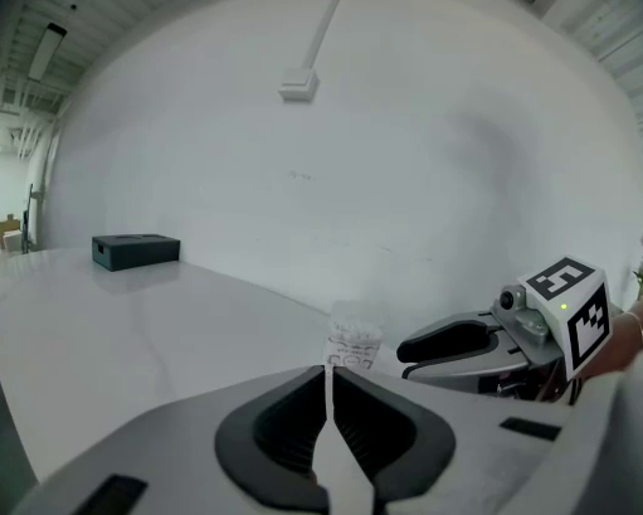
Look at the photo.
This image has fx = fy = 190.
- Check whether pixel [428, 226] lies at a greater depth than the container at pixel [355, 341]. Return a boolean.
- true
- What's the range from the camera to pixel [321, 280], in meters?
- 0.492 m
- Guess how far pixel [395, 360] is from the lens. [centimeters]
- 30.3 cm
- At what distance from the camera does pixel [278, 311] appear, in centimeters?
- 40.1 cm
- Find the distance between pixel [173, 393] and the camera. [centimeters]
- 14.1 cm
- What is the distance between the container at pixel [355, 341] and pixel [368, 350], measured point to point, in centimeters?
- 2.2 cm
